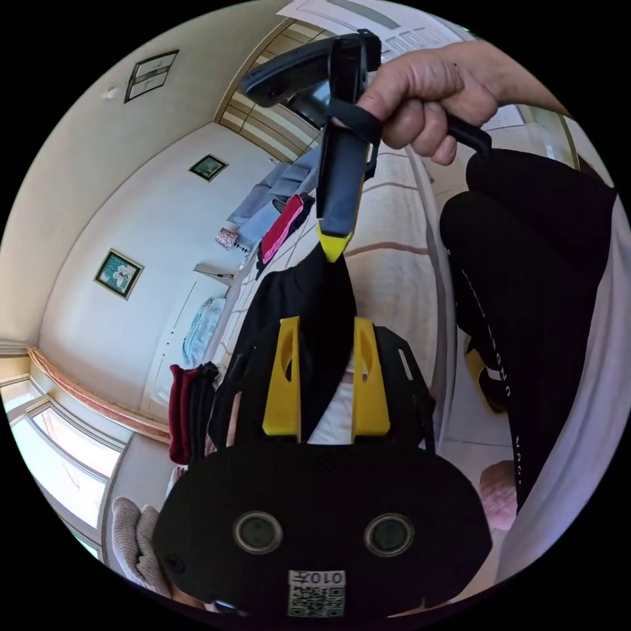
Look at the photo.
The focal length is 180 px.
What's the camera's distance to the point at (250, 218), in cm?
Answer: 209cm
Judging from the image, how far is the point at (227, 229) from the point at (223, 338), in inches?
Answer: 84in
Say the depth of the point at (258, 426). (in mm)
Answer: 62mm
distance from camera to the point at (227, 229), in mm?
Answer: 2349mm
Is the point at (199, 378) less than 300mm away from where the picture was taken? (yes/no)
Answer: no
